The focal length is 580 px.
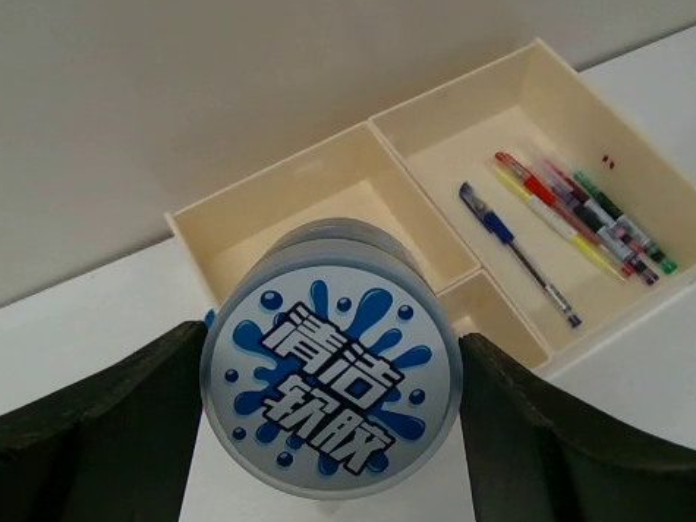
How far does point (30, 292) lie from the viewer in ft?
1.511

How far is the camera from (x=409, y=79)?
1.505ft

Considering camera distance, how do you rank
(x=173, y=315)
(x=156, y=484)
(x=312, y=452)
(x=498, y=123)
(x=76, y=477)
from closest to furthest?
(x=76, y=477), (x=156, y=484), (x=312, y=452), (x=173, y=315), (x=498, y=123)

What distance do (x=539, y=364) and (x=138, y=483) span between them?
29.9 cm

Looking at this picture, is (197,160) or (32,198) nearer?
(32,198)

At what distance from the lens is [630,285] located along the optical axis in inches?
17.42

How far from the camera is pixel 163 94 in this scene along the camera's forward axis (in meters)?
0.364

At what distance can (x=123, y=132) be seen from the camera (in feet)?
1.224

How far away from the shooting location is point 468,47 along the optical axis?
459mm

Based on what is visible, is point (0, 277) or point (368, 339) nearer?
point (368, 339)

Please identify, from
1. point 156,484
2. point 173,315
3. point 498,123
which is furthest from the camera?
point 498,123

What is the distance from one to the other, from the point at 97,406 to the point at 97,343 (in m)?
0.381

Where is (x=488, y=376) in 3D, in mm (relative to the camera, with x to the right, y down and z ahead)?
(27, 22, 111)

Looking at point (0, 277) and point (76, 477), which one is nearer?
point (76, 477)

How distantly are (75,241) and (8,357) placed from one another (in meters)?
0.103

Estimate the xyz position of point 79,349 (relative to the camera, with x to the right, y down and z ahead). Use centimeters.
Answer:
(-20.4, 6.8, 43.7)

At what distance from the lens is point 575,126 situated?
47.9 cm

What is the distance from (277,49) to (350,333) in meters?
0.294

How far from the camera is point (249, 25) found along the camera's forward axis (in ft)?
1.150

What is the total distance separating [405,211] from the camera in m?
0.453

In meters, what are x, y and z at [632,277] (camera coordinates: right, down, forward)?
(0.222, 0.013, 0.445)

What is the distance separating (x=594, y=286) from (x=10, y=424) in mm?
432

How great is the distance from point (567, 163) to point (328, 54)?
23.2 cm
